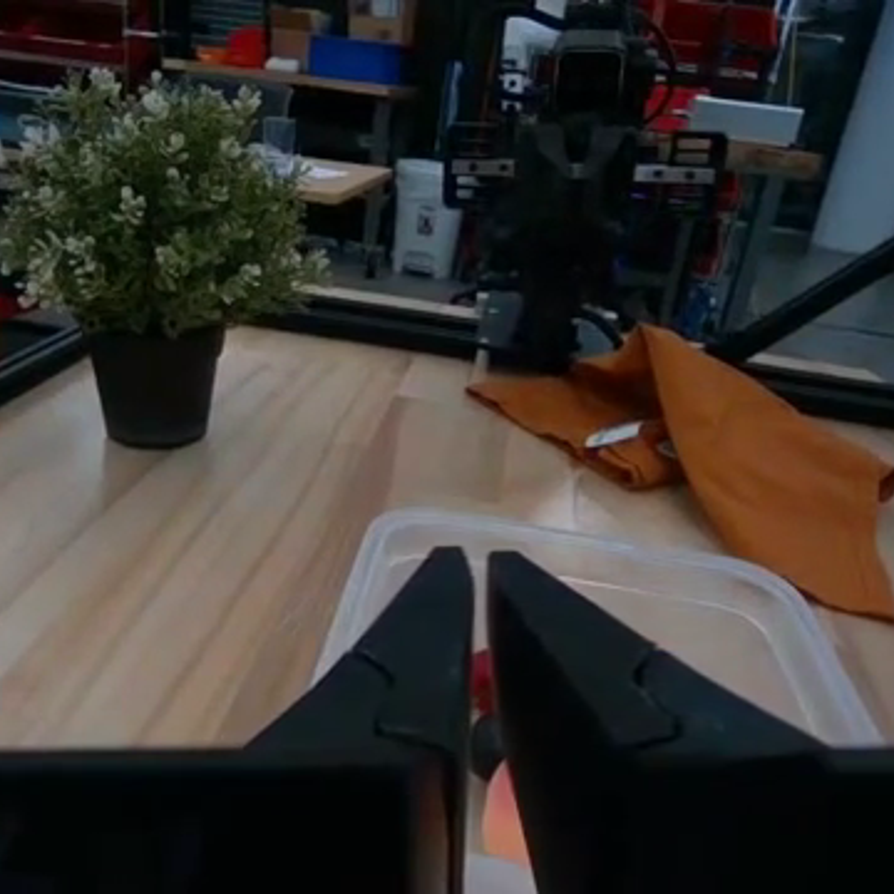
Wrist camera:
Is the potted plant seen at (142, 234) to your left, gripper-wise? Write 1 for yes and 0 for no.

1

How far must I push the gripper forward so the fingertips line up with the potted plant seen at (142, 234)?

0.329 metres

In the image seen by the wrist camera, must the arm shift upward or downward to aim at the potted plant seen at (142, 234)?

up

